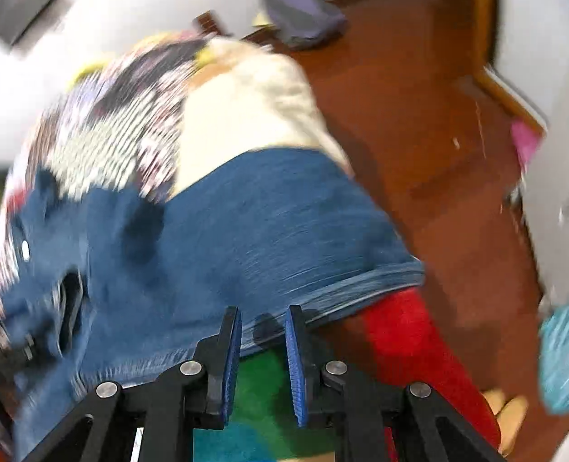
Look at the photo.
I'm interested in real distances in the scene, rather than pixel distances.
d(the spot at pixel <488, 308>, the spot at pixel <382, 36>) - 1.285 meters
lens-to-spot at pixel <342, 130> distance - 0.929 meters
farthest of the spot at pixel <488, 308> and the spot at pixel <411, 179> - the spot at pixel <411, 179>
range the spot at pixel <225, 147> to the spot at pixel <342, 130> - 0.777 meters
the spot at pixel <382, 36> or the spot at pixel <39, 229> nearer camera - the spot at pixel <39, 229>
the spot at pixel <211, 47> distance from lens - 0.497 meters
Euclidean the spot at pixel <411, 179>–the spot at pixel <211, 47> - 0.662 meters
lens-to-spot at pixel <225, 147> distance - 0.252 meters
